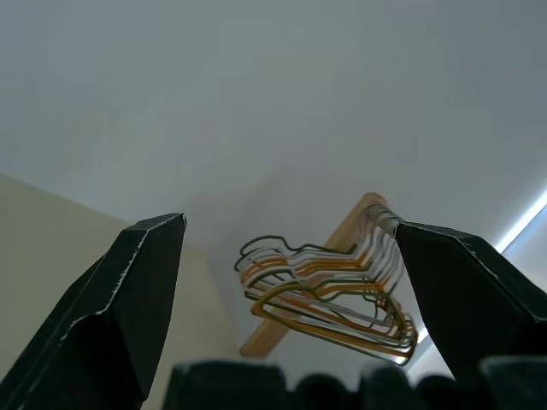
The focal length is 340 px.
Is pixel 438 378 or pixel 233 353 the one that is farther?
pixel 233 353

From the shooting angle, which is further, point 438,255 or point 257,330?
point 257,330

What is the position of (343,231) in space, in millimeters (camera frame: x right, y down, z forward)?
(109, 40, 497)

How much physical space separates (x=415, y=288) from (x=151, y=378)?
71 millimetres

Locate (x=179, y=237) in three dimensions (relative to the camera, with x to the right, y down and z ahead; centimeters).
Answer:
(-2.8, 1.0, 10.4)

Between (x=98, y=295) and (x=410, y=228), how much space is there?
0.265 feet

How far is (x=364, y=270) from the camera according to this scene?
0.449 metres

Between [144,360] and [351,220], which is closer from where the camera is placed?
[144,360]

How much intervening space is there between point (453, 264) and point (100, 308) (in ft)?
0.240

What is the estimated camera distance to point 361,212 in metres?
0.487

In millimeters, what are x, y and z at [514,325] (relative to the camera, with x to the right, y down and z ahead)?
(44, 22, 60)

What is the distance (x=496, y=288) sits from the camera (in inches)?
2.52

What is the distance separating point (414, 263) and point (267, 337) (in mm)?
456

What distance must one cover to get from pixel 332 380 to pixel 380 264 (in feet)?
1.385

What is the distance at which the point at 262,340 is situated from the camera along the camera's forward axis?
511 millimetres

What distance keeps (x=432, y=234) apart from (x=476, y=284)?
0.062ft

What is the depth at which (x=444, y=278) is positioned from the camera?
79 millimetres

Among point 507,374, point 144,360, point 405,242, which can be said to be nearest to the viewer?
point 507,374

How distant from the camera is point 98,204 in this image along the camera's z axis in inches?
23.12

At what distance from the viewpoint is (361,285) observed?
1.409 feet

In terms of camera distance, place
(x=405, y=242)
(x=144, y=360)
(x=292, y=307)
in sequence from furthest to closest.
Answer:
(x=292, y=307) → (x=405, y=242) → (x=144, y=360)

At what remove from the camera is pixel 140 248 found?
7.1 centimetres

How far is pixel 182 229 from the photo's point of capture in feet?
0.355
